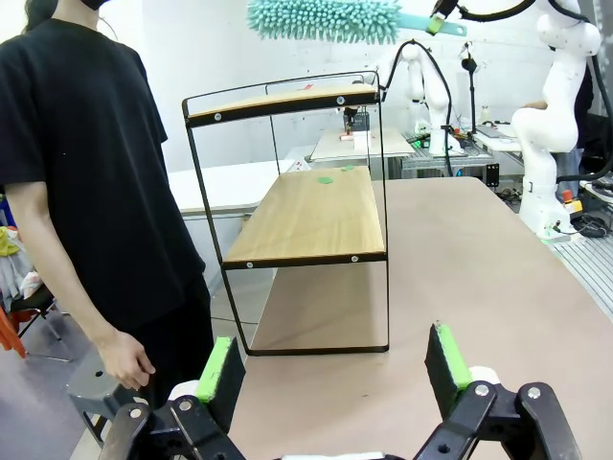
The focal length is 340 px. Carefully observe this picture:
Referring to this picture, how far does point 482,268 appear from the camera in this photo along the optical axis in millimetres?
608

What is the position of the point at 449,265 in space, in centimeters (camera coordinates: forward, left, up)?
(63.5, -26.4, -3.7)

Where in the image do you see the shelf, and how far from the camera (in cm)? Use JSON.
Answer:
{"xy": [311, 217], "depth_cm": 51.0}

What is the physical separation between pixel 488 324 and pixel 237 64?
3.438m

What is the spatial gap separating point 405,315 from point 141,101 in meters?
0.644

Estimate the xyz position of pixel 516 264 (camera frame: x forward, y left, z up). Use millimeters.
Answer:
(602, -401, -36)

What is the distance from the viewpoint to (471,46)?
282.9 cm

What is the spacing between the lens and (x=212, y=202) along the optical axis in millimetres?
1185

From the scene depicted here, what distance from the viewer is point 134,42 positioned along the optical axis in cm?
145.4

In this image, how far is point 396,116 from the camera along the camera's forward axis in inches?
121.88

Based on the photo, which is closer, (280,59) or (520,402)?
(520,402)

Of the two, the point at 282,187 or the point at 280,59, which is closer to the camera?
the point at 282,187

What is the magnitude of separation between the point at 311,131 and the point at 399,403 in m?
3.312

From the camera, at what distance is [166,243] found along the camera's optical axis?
2.222ft

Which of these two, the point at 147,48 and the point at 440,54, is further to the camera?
the point at 440,54

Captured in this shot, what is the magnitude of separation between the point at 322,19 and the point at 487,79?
3311 millimetres

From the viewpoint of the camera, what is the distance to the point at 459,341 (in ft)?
1.489

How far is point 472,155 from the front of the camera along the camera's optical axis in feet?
6.061
